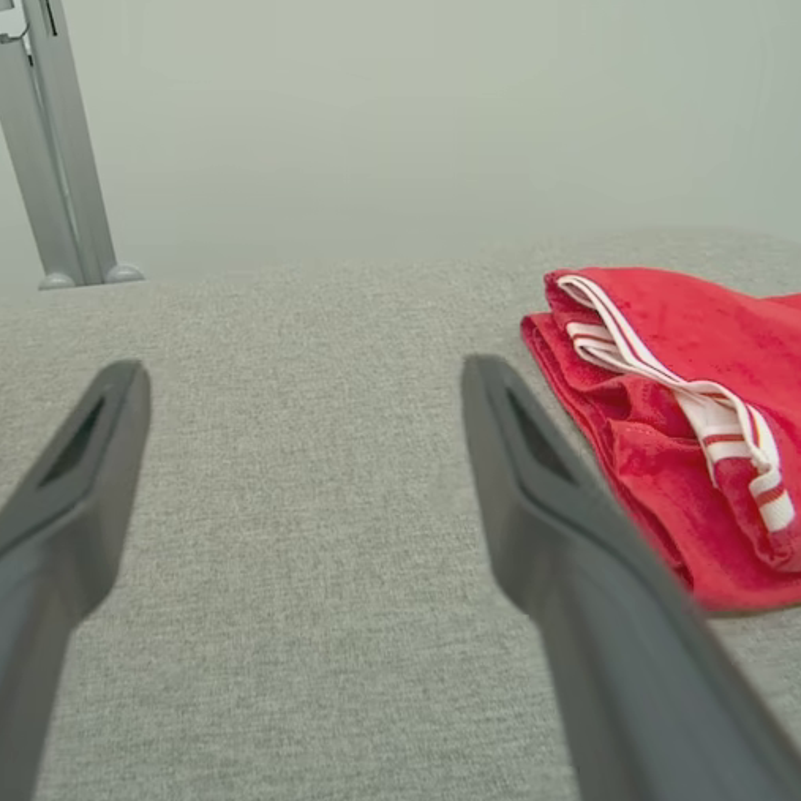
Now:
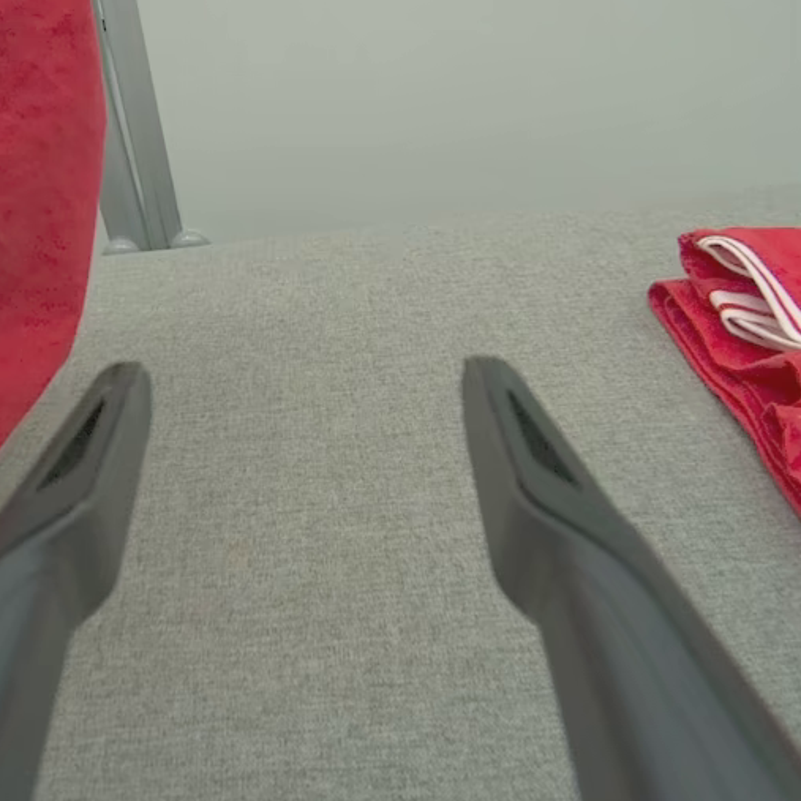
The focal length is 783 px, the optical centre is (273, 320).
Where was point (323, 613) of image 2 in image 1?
[220, 605]
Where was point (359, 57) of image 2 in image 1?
[282, 104]
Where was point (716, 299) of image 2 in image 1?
[571, 330]
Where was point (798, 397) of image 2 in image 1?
[629, 413]
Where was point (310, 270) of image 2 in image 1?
[227, 305]
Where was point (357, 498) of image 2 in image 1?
[256, 507]
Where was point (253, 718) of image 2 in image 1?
[156, 695]
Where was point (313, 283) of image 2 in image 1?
[229, 317]
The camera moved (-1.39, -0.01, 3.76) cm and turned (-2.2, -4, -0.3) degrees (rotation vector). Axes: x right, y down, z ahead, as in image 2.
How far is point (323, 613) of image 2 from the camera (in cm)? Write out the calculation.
In image 1: (220, 605)
Lens distortion: small
Corrected for the turn = (220, 605) rotated by (2.2, 4, 0.3) degrees = (274, 571)
Shift in x = 274 - 323 = -49 px
Pixels from centre = 274 - 273 = 1 px
Depth = (focal length * move right - pixels from centre * move ahead) / shift = (783 * (-1.39) - 1 * 3.76) / (-49) = (-1088.37 - 3.76) / (-49) = -1092.13 / (-49) = 22.3 cm
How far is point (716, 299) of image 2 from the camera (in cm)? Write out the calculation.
In image 1: (571, 330)
Lens distortion: small
Corrected for the turn = (571, 330) rotated by (2.2, 4, 0.3) degrees = (635, 302)
Shift in x = 635 - 716 = -81 px
Pixels from centre = 635 - 273 = 362 px
Depth = (focal length * move right - pixels from centre * move ahead) / shift = (783 * (-1.39) - 362 * 3.76) / (-81) = (-1088.37 - 1361.12) / (-81) = -2449.49 / (-81) = 30.2 cm
